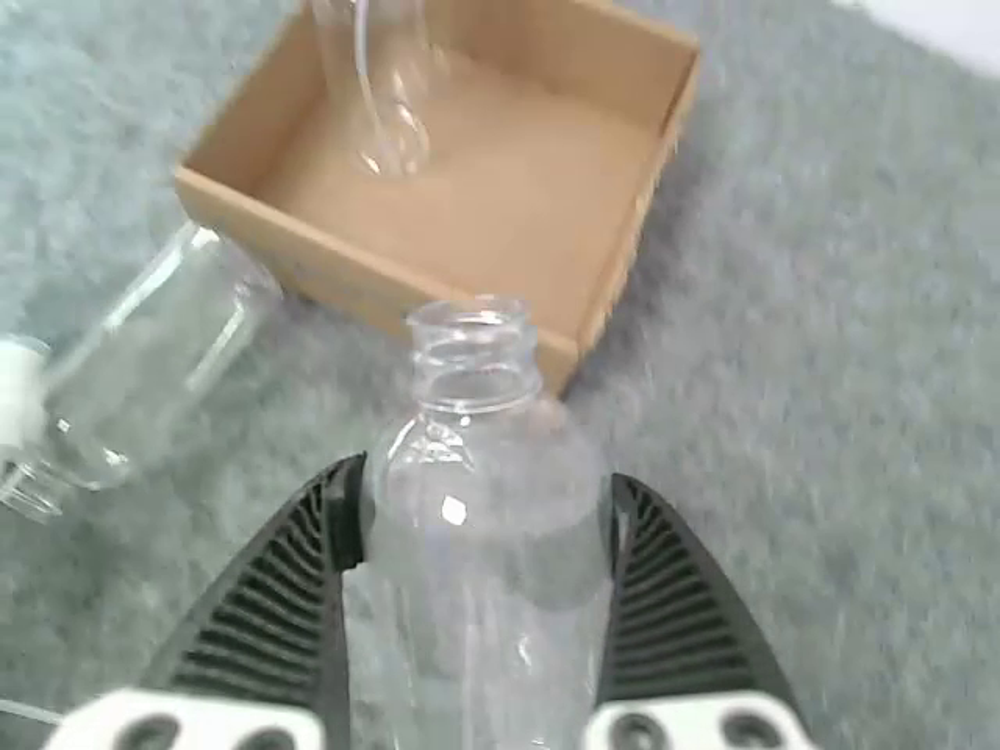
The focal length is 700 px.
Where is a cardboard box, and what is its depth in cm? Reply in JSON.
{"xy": [564, 102], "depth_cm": 37.5}
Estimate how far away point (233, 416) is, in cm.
28.6
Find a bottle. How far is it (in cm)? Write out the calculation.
Pixel: (136, 374)
Opposite edges: (29, 516), (231, 244)
Size in the image = √((231 - 29)² + (516 - 244)²) = 339 px
Actual size ≈ 13.1 cm
Distance = focal length × actual size / size in the image = 700 × 13.1 / 339 = 27.1 cm
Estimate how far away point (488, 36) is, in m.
0.367
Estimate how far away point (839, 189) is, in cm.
37.6
